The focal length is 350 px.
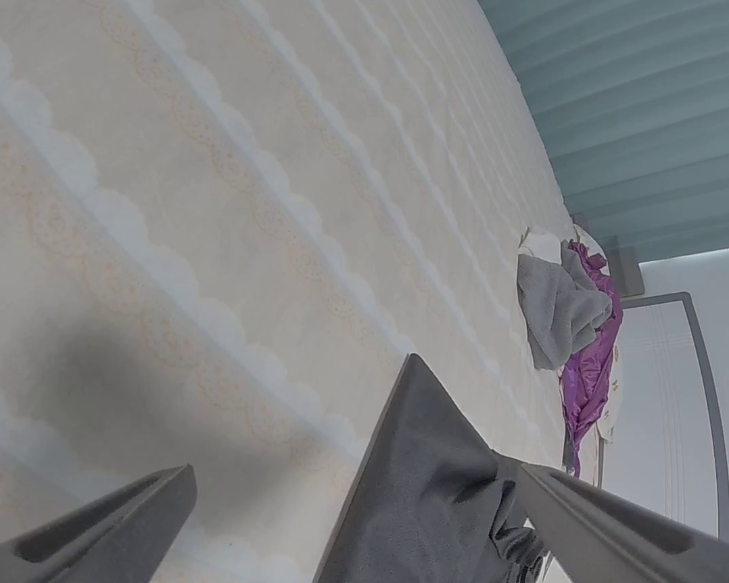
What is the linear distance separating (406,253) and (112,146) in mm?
194

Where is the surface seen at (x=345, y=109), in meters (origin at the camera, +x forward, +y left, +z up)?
(0.229, 0.013, 0.127)

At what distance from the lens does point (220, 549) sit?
4.49 inches

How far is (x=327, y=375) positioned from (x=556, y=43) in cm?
157.9

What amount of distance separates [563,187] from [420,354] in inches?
64.50

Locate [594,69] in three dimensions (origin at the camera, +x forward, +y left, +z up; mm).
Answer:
(1103, -908, 885)

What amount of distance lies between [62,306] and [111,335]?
0.76 inches

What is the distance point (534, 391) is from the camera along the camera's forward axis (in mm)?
462

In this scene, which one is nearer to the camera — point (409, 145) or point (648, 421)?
point (409, 145)

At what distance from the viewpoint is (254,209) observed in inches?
6.32

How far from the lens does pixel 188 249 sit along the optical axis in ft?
0.43

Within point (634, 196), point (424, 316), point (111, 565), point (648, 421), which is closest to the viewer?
point (111, 565)

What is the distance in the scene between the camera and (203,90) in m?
0.15

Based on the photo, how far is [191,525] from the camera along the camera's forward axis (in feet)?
0.36

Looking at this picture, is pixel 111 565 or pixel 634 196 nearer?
pixel 111 565

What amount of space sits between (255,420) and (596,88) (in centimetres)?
166.0

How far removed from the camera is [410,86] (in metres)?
0.32

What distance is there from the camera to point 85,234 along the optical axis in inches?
3.98

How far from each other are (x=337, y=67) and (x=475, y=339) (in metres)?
0.26

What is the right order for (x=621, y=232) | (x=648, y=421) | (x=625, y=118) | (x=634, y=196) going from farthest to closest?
(x=621, y=232), (x=634, y=196), (x=625, y=118), (x=648, y=421)

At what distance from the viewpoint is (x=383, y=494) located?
177 millimetres

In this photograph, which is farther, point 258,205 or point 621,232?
point 621,232

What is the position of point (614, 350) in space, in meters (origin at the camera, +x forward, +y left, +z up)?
(0.911, -0.751, -0.169)
